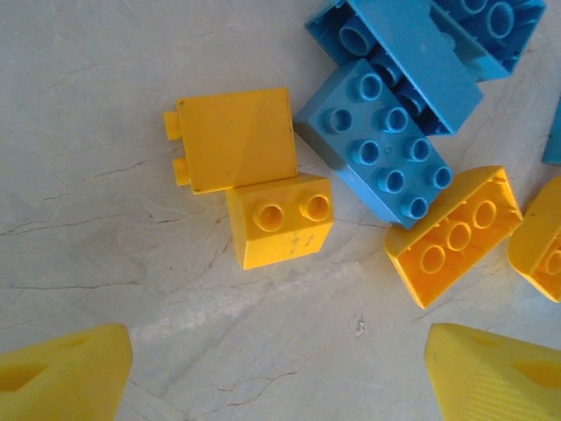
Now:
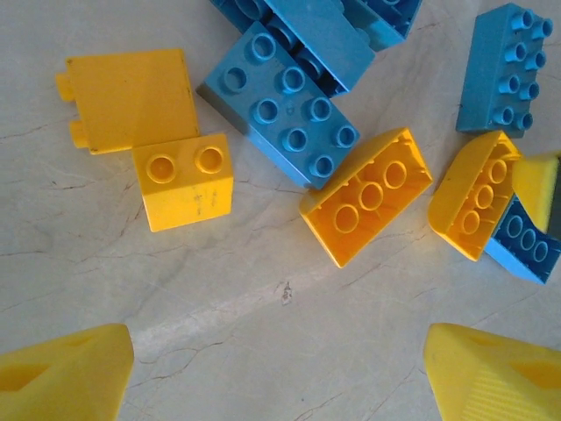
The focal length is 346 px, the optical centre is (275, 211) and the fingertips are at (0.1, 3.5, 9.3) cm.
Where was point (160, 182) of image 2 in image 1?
[268, 231]
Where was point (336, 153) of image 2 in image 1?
[429, 193]
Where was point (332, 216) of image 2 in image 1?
[420, 256]
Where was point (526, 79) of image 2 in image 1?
out of view
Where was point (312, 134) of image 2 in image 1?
[408, 174]
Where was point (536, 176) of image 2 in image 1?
out of view
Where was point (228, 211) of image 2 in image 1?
[317, 250]
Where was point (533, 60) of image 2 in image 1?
out of view
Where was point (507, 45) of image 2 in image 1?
out of view
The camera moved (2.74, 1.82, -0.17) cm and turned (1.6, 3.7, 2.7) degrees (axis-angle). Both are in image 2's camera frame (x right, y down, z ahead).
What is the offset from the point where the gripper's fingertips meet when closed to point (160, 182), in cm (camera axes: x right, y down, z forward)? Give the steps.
In image 1: (268, 231)
Lens distortion: small
With the camera's turn undone = (268, 231) rotated by (-1.6, -3.7, -2.7) degrees = (247, 242)
Parallax in x = 247 - 160 = 87 px
Pixels from centre = 247 - 275 = -28 px
Depth = (focal length * move right - pixels from centre * move ahead) / parallax = (346 * 2.74 - (-28) * (-0.17)) / 87 = (948.04 - 4.76) / 87 = 943.28 / 87 = 10.8 cm
Right of the camera = (x - centre x) * depth / focal length = (160 - 275) * 10.8 / 346 = -3.6 cm
Down from the camera = (y - centre y) * depth / focal length = (182 - 211) * 10.8 / 346 = -0.9 cm
Offset = (right, down, depth) - fingertips = (-3.6, -0.9, 10.8) - (0.1, 3.5, 9.3) = (-3.7, -4.4, 1.5) cm
Would the fingertips close on that exact spot? no
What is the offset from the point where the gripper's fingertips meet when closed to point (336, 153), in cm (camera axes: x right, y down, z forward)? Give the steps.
In image 1: (429, 193)
Lens distortion: small
With the camera's turn undone = (429, 193) rotated by (-1.6, -3.7, -2.7) degrees = (402, 196)
Parallax in x = 402 - 336 = 66 px
Pixels from centre = 402 - 275 = 127 px
Depth = (focal length * move right - pixels from centre * move ahead) / parallax = (346 * 2.74 - 127 * (-0.17)) / 66 = (948.04 - (-21.59)) / 66 = 969.63 / 66 = 14.7 cm
Right of the camera = (x - centre x) * depth / focal length = (336 - 275) * 14.7 / 346 = 2.6 cm
Down from the camera = (y - centre y) * depth / focal length = (153 - 211) * 14.7 / 346 = -2.5 cm
Offset = (right, down, depth) - fingertips = (2.6, -2.5, 14.7) - (0.1, 3.5, 9.3) = (2.5, -6.0, 5.4) cm
Would the fingertips close on that exact spot? no
